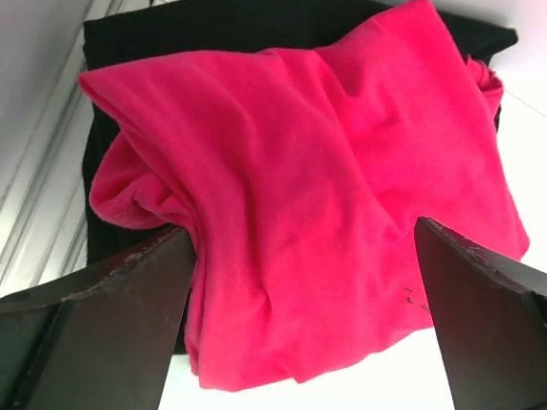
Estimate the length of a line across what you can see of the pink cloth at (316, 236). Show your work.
True size ≈ 17.2 cm
Endpoints: (275, 49), (346, 366)
Size in the image = √((346 − 275)² + (366 − 49)²) = 325 px
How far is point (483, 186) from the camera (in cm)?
23.1
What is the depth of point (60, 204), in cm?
21.0
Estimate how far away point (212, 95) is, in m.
0.168
